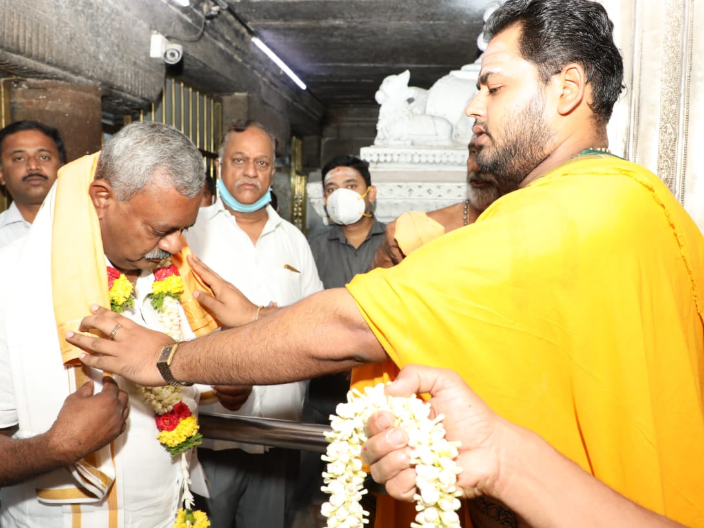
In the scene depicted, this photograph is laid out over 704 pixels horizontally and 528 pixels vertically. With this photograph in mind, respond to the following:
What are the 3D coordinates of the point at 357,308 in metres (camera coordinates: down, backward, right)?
(0.10, -1.14, 0.01)

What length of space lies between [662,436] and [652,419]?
4.0 inches

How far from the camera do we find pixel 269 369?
1.21m

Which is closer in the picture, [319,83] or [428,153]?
[428,153]

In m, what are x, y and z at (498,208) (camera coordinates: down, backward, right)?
(-0.12, -1.18, 0.33)

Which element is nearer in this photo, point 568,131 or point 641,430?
point 641,430

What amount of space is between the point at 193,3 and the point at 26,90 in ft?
8.50

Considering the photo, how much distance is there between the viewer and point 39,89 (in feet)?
12.1

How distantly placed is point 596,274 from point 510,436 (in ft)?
1.40

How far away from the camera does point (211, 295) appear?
82.5 inches

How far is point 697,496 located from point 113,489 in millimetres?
1596

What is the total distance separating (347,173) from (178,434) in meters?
2.88

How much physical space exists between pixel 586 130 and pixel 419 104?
124 inches

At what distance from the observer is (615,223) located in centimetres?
112

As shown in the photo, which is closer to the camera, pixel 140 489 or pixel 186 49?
pixel 140 489

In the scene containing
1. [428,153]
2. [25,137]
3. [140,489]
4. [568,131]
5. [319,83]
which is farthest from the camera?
[319,83]

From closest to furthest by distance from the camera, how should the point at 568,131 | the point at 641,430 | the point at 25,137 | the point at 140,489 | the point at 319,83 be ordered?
the point at 641,430 < the point at 568,131 < the point at 140,489 < the point at 25,137 < the point at 319,83

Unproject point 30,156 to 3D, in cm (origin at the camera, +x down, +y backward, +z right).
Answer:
(-67, -317, -201)

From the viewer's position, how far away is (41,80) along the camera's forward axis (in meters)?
3.71

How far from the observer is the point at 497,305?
1.07m

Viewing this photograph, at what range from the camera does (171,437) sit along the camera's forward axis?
1.71 m

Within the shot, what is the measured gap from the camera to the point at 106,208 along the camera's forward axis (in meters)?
1.70

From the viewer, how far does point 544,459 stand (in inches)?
34.0
